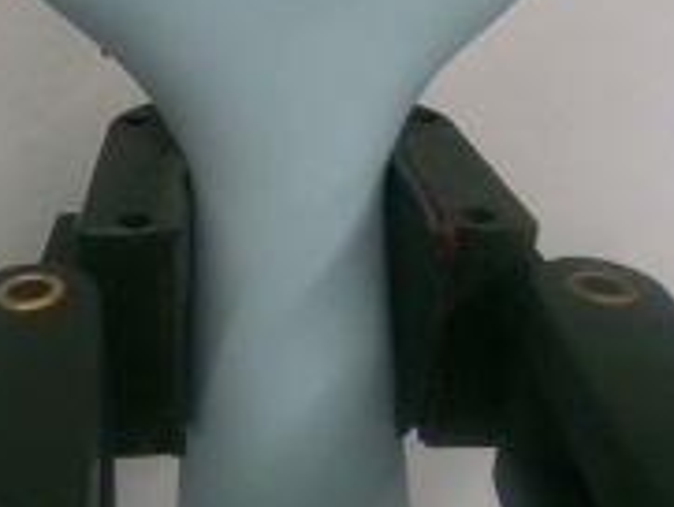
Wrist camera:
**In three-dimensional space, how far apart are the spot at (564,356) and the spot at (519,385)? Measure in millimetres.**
around 10 millimetres

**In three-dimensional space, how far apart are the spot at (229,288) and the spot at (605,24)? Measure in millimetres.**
around 159 millimetres

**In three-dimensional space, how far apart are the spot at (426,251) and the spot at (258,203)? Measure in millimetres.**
around 18 millimetres

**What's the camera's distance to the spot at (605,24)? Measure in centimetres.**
around 21.2 centimetres

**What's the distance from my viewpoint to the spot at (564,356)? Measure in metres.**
around 0.073 metres

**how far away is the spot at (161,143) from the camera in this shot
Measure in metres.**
around 0.097 metres

